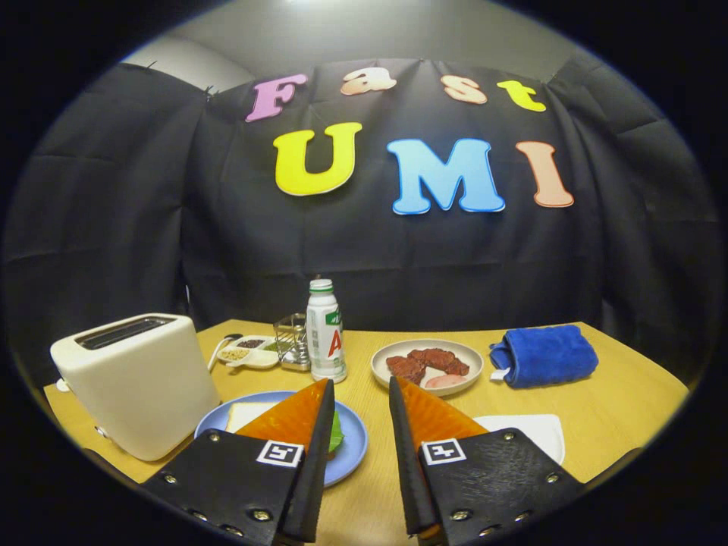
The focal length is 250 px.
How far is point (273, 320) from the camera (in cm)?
76.9
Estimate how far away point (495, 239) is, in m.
0.627
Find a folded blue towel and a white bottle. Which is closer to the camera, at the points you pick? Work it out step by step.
Folded blue towel: at (544, 356), depth ≈ 29.7 cm
White bottle: at (324, 333), depth ≈ 38.1 cm
Compare the depths: 29.7 < 38.1
Closer: folded blue towel
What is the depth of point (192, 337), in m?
0.249
